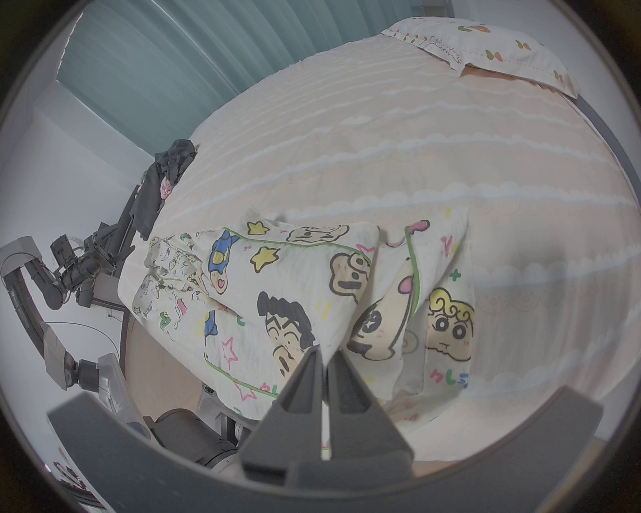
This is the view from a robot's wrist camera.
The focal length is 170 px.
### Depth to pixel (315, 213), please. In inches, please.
7.1 in

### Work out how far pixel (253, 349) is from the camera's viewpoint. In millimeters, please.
126 mm

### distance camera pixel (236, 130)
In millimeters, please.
433 mm

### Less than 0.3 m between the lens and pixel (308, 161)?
Yes

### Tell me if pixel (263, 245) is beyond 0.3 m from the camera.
No

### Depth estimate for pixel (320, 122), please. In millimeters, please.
244 mm

